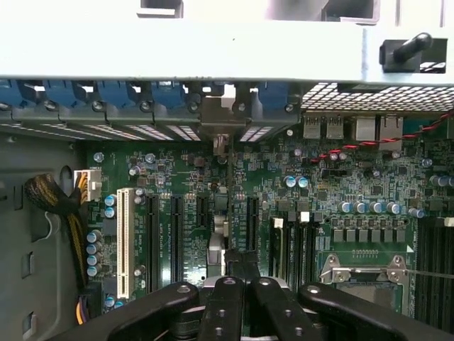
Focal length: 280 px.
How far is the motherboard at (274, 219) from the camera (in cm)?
23.2
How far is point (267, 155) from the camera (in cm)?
22.8
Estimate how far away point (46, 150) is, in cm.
18.5
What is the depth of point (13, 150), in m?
0.16
